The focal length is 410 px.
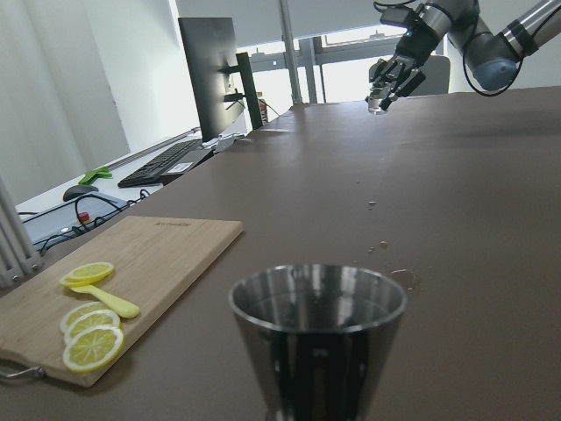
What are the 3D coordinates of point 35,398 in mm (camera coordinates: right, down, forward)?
(-235, 178, 388)

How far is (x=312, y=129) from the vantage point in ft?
3.965

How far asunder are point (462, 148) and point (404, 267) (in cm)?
46.7

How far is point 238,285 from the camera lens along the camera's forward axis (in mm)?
122

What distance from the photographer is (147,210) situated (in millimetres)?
799

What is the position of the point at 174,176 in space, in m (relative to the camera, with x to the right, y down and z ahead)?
(-0.293, -0.100, 1.127)

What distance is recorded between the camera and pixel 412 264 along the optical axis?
500mm

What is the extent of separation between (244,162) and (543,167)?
0.618m

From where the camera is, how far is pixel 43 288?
1.800 ft

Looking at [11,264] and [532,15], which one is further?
[532,15]

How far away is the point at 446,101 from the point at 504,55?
43.4 cm

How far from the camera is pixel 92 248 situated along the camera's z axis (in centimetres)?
64.0

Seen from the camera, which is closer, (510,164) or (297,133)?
(510,164)

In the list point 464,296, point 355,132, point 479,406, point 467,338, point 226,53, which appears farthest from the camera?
point 226,53

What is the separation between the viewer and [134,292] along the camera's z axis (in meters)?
0.503

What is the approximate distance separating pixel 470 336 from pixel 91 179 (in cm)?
134.0

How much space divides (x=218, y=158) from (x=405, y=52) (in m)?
0.516

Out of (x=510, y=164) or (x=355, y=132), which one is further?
(x=355, y=132)

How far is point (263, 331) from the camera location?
3.87 inches

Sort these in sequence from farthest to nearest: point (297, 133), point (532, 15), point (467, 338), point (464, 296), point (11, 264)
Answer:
1. point (297, 133)
2. point (532, 15)
3. point (11, 264)
4. point (464, 296)
5. point (467, 338)

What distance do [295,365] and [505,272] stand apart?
439 millimetres

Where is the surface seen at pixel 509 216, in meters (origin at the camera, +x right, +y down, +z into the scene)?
(0.320, 0.005, 0.570)

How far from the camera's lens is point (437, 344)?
14.89 inches
